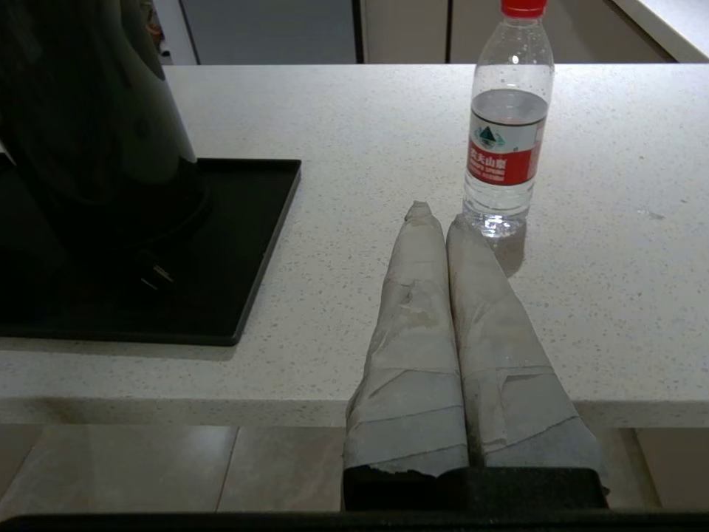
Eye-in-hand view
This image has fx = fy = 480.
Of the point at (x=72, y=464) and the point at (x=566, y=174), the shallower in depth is the point at (x=566, y=174).
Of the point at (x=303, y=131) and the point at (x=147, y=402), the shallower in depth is the point at (x=147, y=402).
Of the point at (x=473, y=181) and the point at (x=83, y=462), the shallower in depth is the point at (x=473, y=181).
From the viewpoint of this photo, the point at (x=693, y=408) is 31 centimeters away.
